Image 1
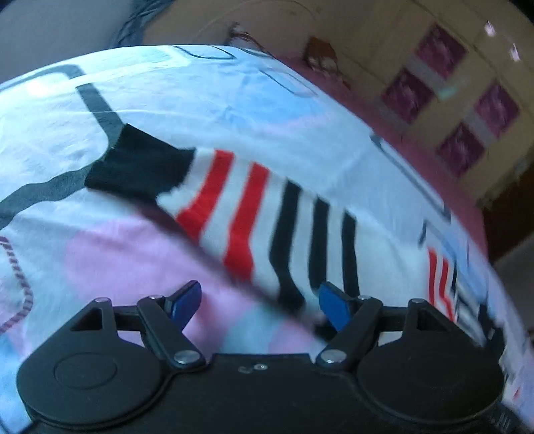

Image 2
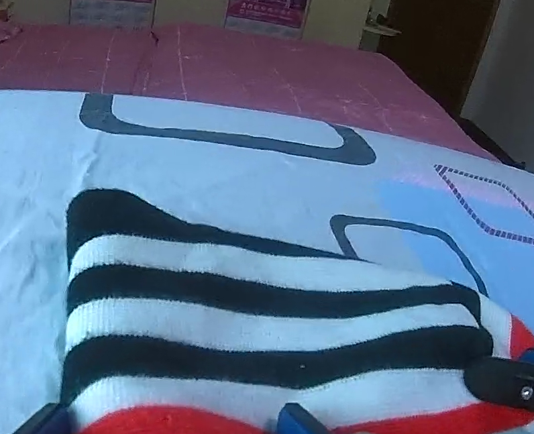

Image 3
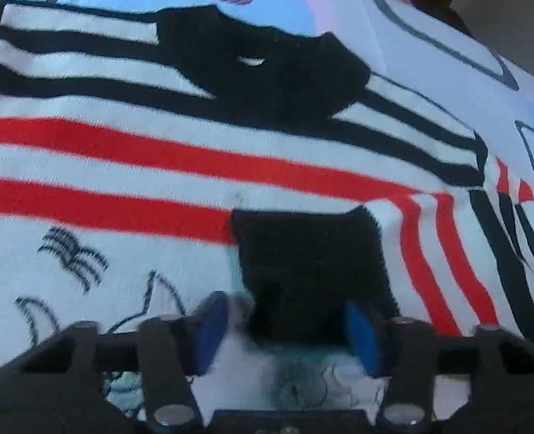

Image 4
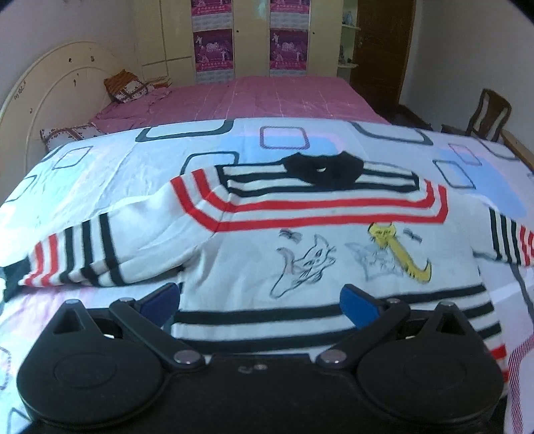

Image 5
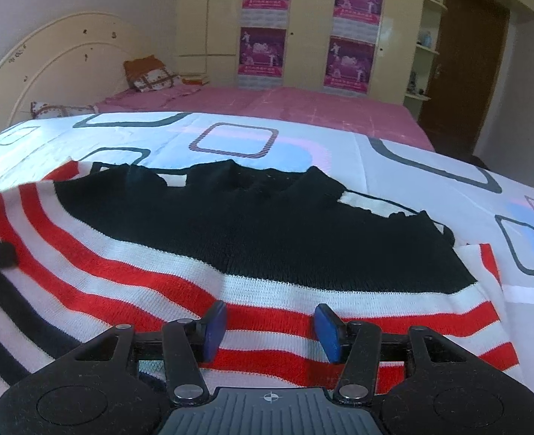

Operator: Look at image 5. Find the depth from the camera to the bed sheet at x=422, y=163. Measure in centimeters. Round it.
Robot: The depth is 38 cm.
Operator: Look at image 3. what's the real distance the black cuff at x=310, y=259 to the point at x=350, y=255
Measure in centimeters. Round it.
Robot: Just about 2 cm.
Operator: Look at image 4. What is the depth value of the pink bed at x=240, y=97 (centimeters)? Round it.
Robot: It's 137 cm away.
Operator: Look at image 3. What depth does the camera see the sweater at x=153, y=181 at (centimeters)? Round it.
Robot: It's 17 cm away.
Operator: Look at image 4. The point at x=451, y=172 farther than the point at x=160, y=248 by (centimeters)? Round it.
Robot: The point at x=451, y=172 sits 16 cm further back.
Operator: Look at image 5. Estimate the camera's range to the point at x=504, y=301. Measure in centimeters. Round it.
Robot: Looks like 16 cm.
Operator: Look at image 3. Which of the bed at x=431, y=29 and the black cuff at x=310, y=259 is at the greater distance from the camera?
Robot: The bed is the farther one.
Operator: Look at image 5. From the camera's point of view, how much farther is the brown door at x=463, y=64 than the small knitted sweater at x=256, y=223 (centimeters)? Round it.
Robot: Around 189 cm deeper.
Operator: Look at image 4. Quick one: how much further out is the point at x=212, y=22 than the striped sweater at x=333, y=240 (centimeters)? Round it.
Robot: My estimate is 143 cm.
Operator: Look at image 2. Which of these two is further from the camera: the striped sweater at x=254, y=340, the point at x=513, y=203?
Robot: The farther one is the point at x=513, y=203.
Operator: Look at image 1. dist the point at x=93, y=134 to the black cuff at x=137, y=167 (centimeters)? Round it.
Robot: Just about 6 cm.
